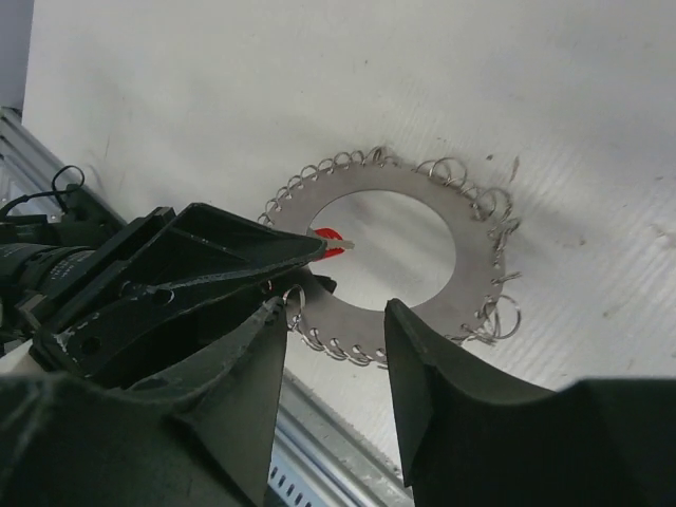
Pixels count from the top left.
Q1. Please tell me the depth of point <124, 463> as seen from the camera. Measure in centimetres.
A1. I'd say 4.4 cm.

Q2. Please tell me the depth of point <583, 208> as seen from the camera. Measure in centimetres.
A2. I'd say 23.0 cm.

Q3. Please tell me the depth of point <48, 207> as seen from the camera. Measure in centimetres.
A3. I'd say 55.4 cm.

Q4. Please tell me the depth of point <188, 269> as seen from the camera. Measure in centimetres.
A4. I'd say 20.6 cm.

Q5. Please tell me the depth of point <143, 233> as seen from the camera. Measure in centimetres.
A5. I'd say 21.6 cm.

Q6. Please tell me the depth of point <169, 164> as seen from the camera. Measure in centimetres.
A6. I'd say 41.3 cm.

